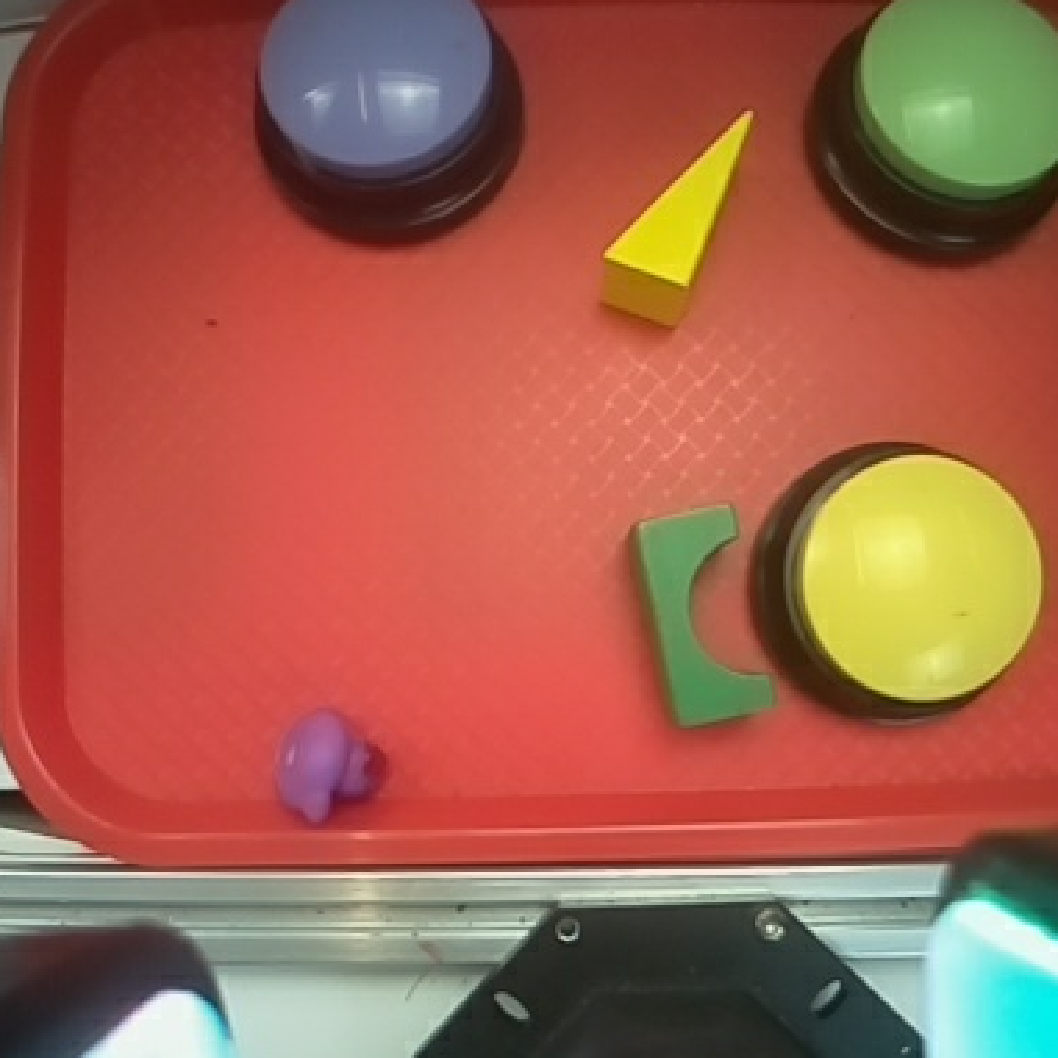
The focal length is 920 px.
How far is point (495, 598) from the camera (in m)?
0.291
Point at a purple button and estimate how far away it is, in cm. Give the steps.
Location: (384, 90)
Edge pixels: (259, 108), (520, 108)
Size in the image = 520 - 259 = 261 px
Real size ~ 8.0 cm
Distance from the camera = focal length * real size / size in the image = 920 * 8.0 / 261 = 28.2 cm
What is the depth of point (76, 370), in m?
0.294
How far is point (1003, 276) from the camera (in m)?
0.297
